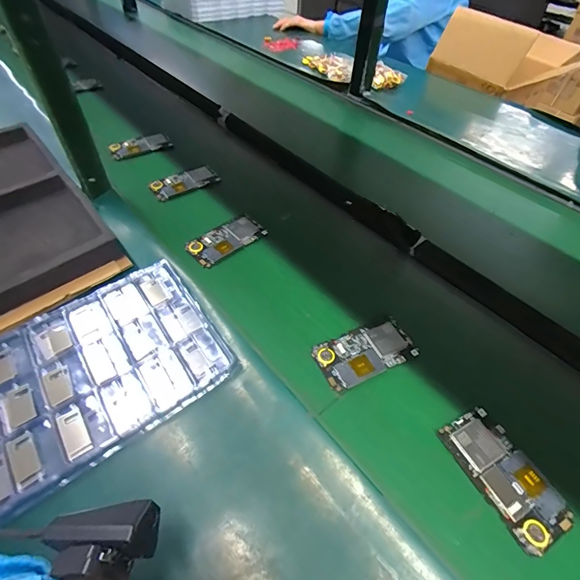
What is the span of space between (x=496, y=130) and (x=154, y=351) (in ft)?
2.978

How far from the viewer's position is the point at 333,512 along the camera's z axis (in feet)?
1.090

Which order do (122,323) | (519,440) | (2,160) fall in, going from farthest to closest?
(2,160) > (519,440) > (122,323)

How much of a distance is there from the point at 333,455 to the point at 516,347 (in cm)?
38.8

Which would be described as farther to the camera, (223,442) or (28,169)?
(28,169)

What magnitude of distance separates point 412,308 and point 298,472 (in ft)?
1.222

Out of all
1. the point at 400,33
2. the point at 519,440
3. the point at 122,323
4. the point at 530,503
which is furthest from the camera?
the point at 400,33

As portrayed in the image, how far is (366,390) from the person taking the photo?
16.30 inches

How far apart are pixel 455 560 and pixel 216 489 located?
0.734ft

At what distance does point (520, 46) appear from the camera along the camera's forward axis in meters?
1.049

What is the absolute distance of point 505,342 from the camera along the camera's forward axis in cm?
57.7

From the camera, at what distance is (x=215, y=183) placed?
0.679 metres

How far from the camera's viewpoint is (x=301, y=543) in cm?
32.1

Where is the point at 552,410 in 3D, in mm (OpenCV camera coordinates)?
(395, 181, 535)

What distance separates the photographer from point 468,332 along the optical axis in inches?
23.67

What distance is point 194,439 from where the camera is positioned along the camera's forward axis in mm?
377

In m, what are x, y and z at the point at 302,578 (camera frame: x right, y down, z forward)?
(0.011, 0.249, 0.307)

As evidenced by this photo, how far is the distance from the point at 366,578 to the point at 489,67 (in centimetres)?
136.9

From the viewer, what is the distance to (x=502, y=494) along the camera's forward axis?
1.148 feet

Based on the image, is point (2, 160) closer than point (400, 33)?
Yes

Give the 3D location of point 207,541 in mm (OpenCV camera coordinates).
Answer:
(-74, 226, 319)

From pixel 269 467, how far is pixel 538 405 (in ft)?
1.470

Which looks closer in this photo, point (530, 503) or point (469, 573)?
point (469, 573)
